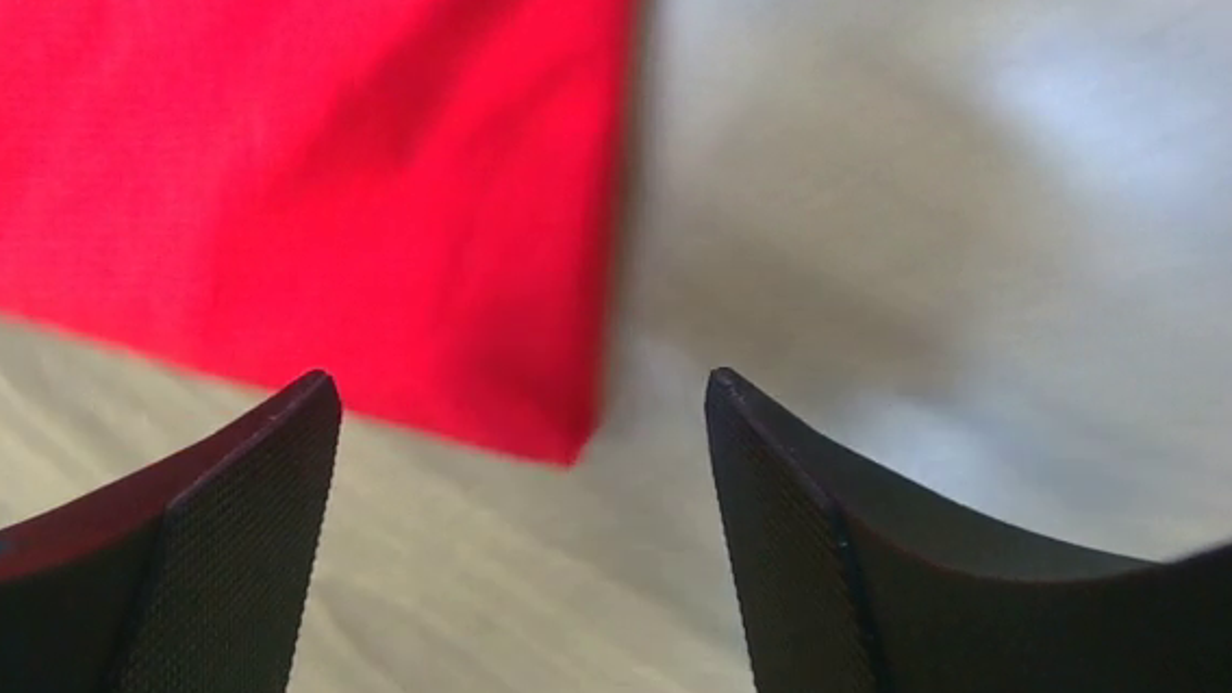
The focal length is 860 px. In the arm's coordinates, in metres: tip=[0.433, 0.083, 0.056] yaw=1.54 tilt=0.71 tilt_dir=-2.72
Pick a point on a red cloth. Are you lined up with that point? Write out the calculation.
Red cloth: pixel (237, 44)
Going straight down, the gripper lands at: (578, 333)
Error right in the picture: about -0.075 m
Error up in the picture: about 0.061 m
Picture right, in the arm's axes = (cos(yaw), sin(yaw)) = (cos(1.54), sin(1.54)) = (0.031, 1.000)
Picture up, in the arm's axes = (-sin(yaw), cos(yaw)) = (-1.000, 0.031)
Move = error right * picture right + error up * picture up = -0.075 * (0.031, 1.000) + 0.061 * (-1.000, 0.031) = (-0.063, -0.073) m
New position = tip + move = (0.433, 0.083) + (-0.063, -0.073) = (0.370, 0.010) m
Length of the move = sqrt((-0.063)^2 + (-0.073)^2) = 0.096 m
Lined up (within 0.02 m)? 0.096 >= 0.02, so no
